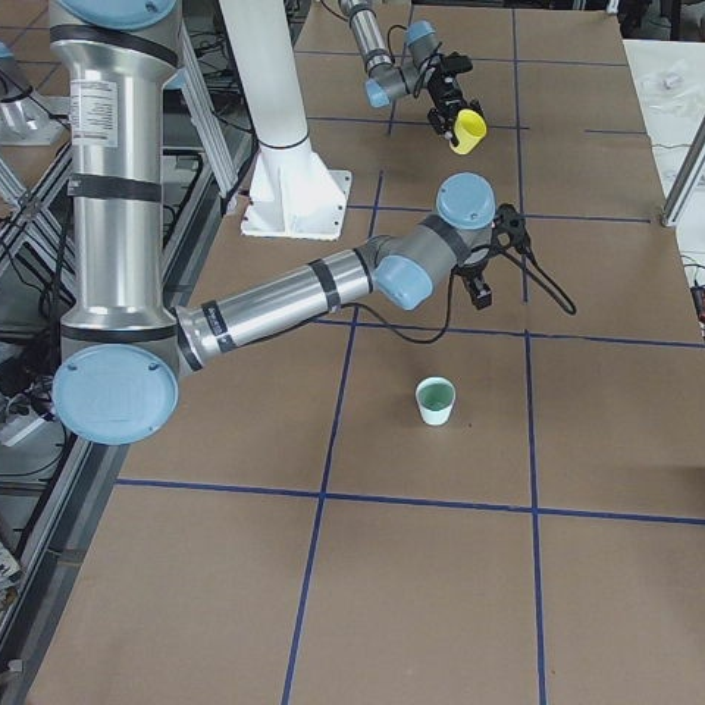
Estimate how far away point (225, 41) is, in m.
1.111
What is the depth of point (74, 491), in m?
1.820
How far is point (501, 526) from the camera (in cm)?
98.8
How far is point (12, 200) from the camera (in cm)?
150.6
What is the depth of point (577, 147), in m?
1.636
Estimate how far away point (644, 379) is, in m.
1.167
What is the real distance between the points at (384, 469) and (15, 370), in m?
1.705
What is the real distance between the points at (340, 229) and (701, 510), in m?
1.042
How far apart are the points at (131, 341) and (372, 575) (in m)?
0.588
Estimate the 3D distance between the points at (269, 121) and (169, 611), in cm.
100.1
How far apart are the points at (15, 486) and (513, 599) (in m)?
1.728
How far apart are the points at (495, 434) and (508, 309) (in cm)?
32.7
